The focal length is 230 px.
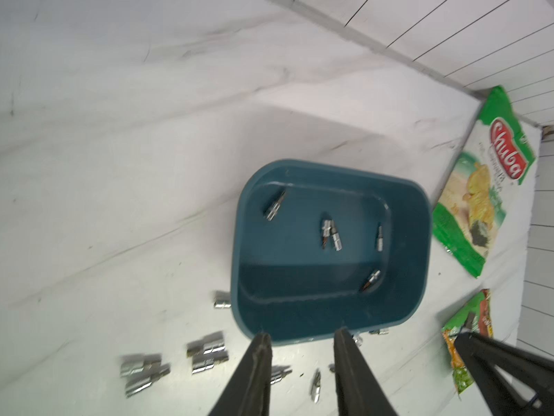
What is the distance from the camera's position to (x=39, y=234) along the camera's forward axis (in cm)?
20.6

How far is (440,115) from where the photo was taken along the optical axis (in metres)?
0.373

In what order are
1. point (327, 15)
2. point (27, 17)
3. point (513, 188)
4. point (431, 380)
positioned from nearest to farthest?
point (27, 17)
point (327, 15)
point (431, 380)
point (513, 188)

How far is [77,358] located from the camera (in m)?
0.222

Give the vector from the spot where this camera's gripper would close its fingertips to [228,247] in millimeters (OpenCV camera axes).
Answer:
(-59, -9, 168)

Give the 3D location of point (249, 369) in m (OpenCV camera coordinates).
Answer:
(-0.008, 0.047, 0.073)

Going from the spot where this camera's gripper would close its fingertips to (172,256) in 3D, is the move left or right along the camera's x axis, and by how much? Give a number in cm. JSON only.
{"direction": "left", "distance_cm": 11.1}

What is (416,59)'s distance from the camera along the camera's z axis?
0.346 metres

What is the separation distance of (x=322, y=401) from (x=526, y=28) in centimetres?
54.5

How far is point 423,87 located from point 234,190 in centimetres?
33.6

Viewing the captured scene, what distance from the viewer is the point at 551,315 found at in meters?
0.481

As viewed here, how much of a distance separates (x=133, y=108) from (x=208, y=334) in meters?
0.227

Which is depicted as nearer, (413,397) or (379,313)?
(379,313)

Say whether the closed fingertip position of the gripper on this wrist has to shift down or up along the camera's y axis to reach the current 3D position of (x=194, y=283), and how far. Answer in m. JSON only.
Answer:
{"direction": "down", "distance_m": 0.025}

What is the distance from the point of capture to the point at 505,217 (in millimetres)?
451

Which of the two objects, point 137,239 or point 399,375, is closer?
point 137,239

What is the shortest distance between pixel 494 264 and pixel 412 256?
1.090 ft

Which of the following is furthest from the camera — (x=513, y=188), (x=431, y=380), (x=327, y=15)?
(x=513, y=188)

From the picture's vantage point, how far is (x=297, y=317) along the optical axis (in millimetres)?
263

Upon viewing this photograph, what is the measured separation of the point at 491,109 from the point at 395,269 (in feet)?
1.135

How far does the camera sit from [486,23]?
0.281 metres

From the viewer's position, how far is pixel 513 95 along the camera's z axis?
410 mm

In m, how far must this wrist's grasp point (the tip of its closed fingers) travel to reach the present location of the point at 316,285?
0.221

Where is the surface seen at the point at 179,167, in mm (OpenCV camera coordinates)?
(-97, -38, 240)

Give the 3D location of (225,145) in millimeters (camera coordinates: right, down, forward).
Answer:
(-54, -63, 254)

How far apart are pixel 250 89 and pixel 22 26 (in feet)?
0.600
